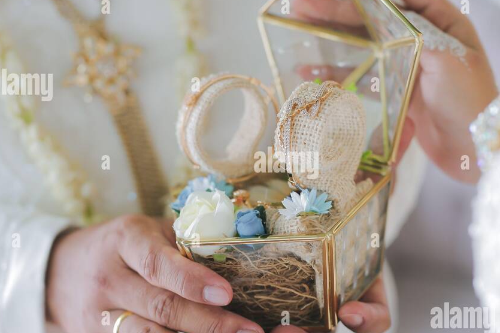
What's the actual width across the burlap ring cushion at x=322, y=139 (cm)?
4.7
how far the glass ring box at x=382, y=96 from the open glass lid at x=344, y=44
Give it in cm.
5.4
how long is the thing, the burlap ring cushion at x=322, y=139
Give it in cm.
6.8
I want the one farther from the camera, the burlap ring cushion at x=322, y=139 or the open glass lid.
open glass lid
